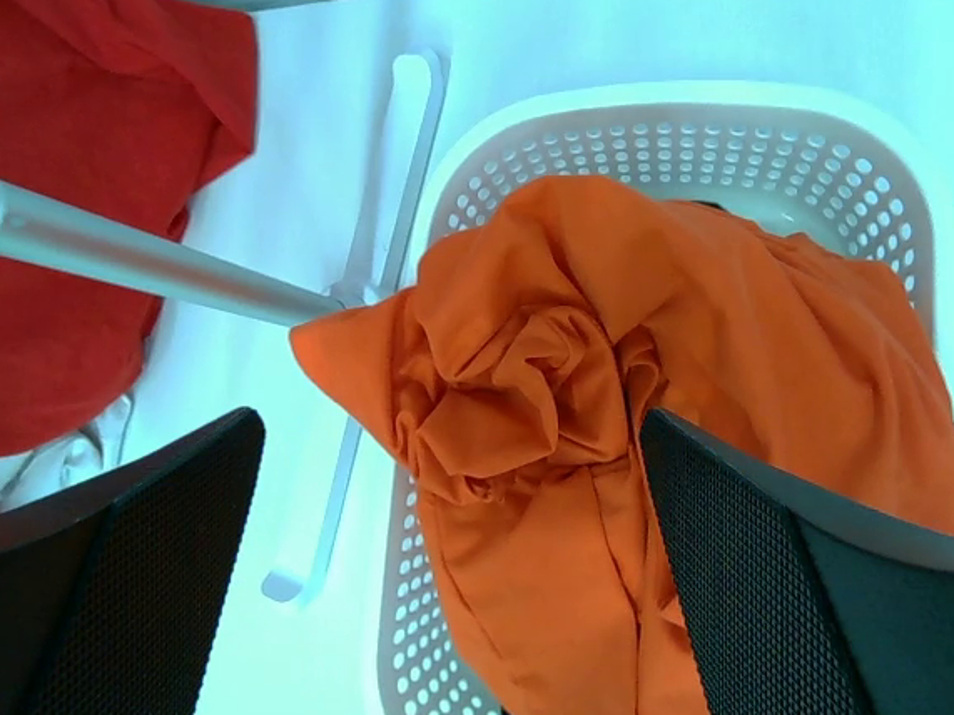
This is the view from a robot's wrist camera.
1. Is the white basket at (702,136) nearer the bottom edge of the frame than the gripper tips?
No.
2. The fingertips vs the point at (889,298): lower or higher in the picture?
Lower.
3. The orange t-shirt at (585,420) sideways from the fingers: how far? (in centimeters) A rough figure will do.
6 centimeters right.
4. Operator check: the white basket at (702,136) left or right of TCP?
Right.
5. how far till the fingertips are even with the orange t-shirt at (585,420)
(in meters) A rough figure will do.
About 0.08 meters.
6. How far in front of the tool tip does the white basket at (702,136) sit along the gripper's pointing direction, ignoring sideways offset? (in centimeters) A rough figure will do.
About 20 centimeters.
